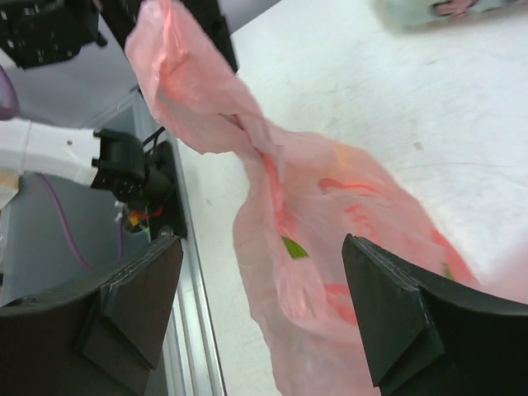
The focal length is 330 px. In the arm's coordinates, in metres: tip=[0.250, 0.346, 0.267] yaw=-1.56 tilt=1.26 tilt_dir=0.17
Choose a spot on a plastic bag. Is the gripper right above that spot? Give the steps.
Plastic bag: pixel (336, 204)
Where the gripper would land: (357, 286)
Gap right in the image ≈ 0.011 m, after correcting for the viewing angle (in raw pixels, the point is left of the landing spot)
Gap up in the image ≈ 0.059 m
Image right, in the arm's axes = (cos(yaw), sin(yaw)) = (cos(-1.56), sin(-1.56)) = (0.011, -1.000)
Image up, in the arm's axes = (-sin(yaw), cos(yaw)) = (1.000, 0.011)
Move = gap right · image right + gap up · image up = 0.011 · (0.011, -1.000) + 0.059 · (1.000, 0.011) = (0.059, -0.010) m
Goal = tip + move = (0.250, 0.346) + (0.059, -0.010) = (0.309, 0.336) m
Distance to move = √(0.059² + (-0.010)²) = 0.060 m
Lined up (within 0.02 m)? 0.060 ≥ 0.02, so no
